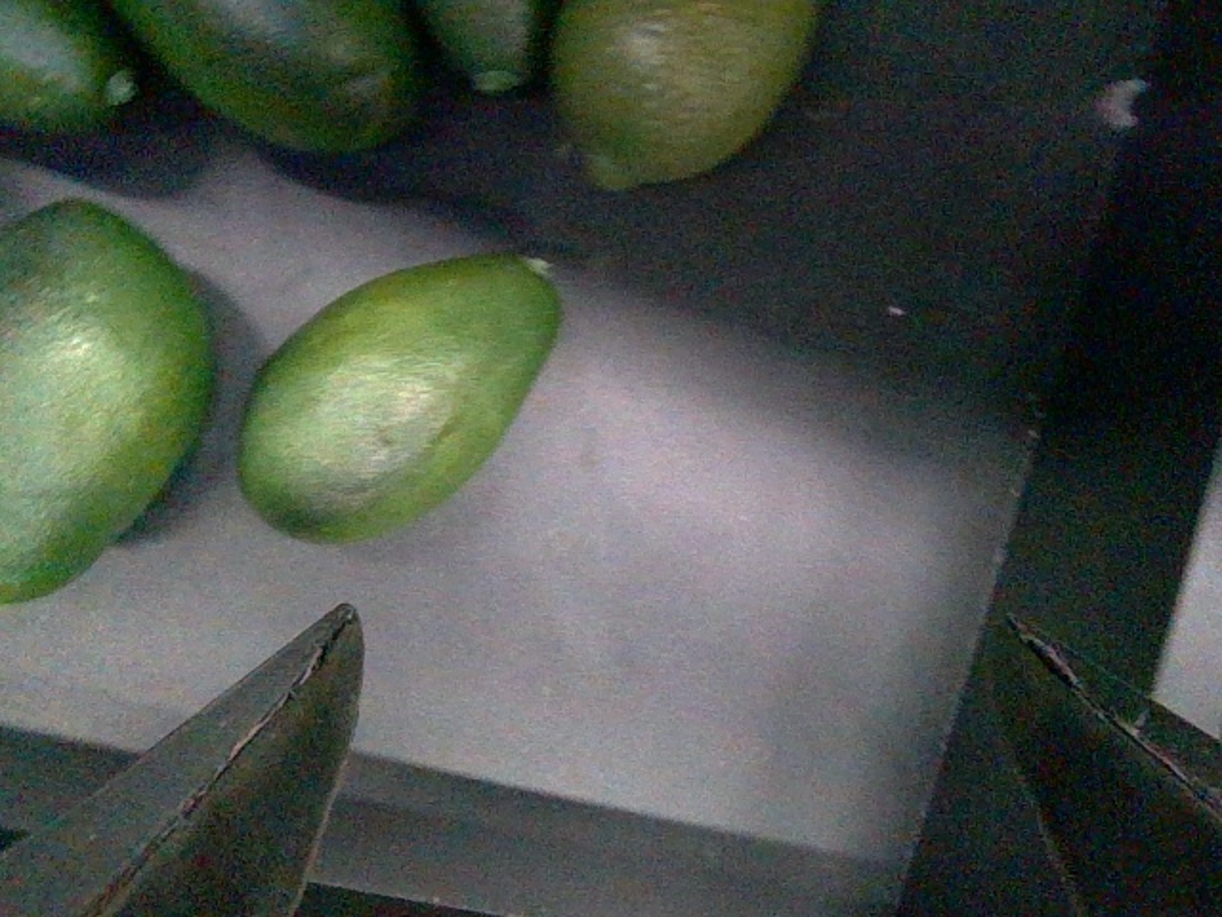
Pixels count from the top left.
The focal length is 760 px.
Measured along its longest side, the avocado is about 9 cm.
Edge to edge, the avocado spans 5 cm.
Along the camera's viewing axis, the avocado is 16 cm out.
